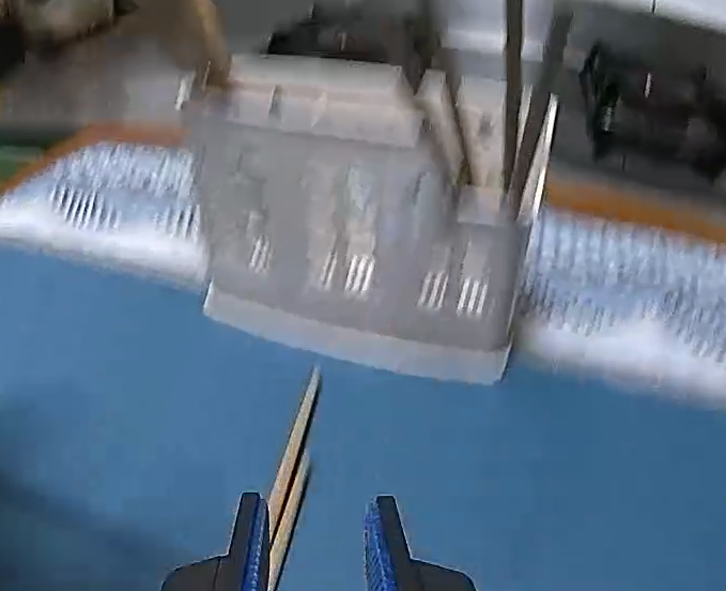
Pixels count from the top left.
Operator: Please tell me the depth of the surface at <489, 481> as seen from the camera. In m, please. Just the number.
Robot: 0.313
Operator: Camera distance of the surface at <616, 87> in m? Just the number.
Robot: 0.783
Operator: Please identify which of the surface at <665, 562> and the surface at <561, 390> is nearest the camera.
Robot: surface at <665, 562>
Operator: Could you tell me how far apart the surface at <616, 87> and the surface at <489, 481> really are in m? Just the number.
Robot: 0.652
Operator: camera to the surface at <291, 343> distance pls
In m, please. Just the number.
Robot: 0.391
